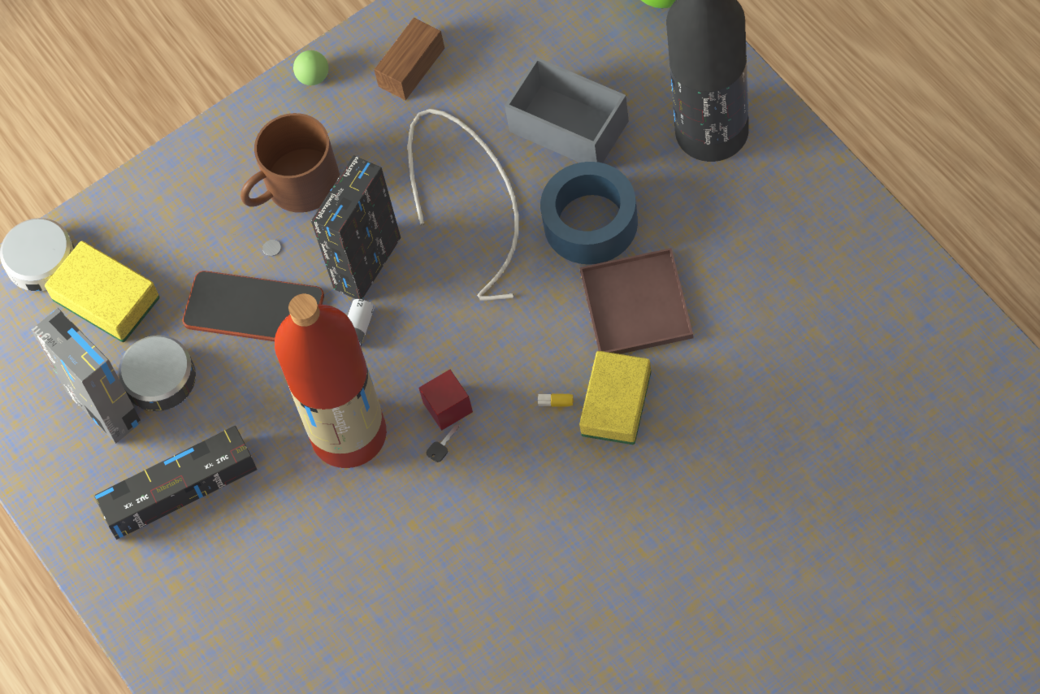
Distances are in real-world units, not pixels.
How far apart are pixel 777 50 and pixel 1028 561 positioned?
147.0 cm

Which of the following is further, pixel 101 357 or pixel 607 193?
pixel 607 193

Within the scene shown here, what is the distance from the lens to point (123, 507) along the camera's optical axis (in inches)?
116.38

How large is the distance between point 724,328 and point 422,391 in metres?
0.355

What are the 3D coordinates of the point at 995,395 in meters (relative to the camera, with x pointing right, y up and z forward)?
(0.533, -0.054, 2.960)

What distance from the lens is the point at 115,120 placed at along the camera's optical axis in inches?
165.80

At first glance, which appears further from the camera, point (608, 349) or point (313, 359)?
point (608, 349)

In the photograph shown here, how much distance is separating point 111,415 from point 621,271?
1.997 ft

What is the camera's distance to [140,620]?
293.5 centimetres

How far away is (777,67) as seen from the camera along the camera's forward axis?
4139 mm

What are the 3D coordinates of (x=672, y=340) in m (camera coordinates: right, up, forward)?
(0.174, 0.007, 3.024)

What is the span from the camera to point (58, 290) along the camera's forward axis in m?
3.093

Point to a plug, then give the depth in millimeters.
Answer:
(556, 400), 2994 millimeters

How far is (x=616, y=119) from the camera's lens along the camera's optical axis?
3.121 metres

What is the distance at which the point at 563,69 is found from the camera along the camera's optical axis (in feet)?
10.303

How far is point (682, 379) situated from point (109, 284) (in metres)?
0.680

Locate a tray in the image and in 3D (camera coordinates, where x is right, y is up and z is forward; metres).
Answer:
(636, 302), at (0.135, 0.051, 3.053)

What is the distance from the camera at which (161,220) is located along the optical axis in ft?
10.391
